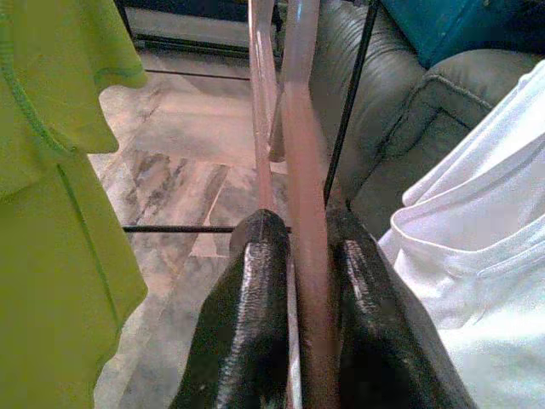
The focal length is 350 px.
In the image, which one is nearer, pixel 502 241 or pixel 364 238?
pixel 364 238

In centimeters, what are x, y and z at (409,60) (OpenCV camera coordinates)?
(27.9, -28.7, 69.8)

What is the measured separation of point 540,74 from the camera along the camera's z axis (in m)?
0.327

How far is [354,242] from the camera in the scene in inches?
2.81

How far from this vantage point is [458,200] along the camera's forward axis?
0.310 metres

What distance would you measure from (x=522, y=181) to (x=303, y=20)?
0.254m

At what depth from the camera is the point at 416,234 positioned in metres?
0.337

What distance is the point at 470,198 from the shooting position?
11.89 inches

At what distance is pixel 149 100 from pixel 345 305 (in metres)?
1.161

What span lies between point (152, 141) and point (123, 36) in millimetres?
778

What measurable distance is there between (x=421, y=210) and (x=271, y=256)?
0.995 feet

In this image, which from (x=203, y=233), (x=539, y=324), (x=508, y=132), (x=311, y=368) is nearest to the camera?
(x=311, y=368)

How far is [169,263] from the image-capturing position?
0.835 metres

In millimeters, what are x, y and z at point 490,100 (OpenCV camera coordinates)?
(325, -152, 511)

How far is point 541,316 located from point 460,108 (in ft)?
1.413

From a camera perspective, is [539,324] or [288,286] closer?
[288,286]

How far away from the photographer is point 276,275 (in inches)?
2.54

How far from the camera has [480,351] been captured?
233 mm

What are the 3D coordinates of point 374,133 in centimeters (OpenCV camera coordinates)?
(21.8, -14.6, 73.7)

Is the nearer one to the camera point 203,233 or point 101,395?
point 101,395

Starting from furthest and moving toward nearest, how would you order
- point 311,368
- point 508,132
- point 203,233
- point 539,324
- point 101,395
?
point 203,233
point 101,395
point 508,132
point 539,324
point 311,368

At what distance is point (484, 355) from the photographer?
22.9 cm

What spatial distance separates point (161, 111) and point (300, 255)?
1112 mm
